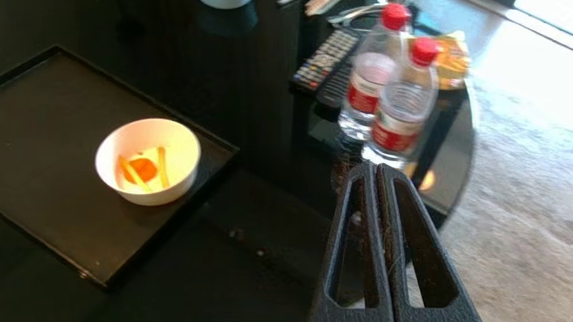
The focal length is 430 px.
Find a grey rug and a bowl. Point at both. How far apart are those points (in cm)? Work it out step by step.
Grey rug: at (521, 231), depth ≈ 114.7 cm
Bowl: at (134, 144), depth ≈ 56.1 cm
Gap across the image ≈ 77.6 cm
Depth gap = 114.7 − 56.1 = 58.6 cm
Distance = √(gap across the image² + depth gap²) = √(77.6² + 58.6²) = 97.2 cm
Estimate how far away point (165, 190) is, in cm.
50.6
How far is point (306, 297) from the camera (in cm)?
50.1
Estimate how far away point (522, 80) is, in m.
1.517
